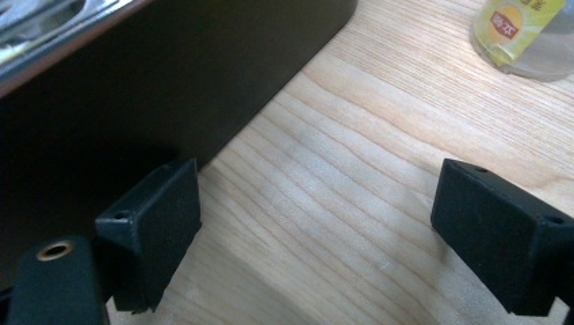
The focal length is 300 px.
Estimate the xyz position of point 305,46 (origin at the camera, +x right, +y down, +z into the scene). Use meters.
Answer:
(0.008, -0.048, 0.122)

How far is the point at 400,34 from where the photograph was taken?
0.14m

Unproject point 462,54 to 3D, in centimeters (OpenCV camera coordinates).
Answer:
(8.2, -5.0, 13.6)

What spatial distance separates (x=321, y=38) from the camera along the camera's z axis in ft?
0.42

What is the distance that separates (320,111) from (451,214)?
6.2 cm

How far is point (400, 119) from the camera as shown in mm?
119

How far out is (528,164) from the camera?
109 millimetres

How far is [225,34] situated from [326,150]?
0.182 feet

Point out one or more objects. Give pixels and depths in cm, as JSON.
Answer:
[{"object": "plastic cup", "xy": [521, 34], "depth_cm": 11.7}]

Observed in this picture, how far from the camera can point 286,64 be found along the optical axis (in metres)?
0.12

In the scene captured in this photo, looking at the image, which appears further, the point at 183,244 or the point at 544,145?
the point at 544,145

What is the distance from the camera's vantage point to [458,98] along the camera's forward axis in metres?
0.12

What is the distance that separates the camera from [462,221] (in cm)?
7.7

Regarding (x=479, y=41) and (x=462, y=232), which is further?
(x=479, y=41)

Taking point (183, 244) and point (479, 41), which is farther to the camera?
point (479, 41)

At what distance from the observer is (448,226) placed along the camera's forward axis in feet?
0.27

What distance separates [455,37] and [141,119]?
0.479ft

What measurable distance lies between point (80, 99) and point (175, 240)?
0.04 metres
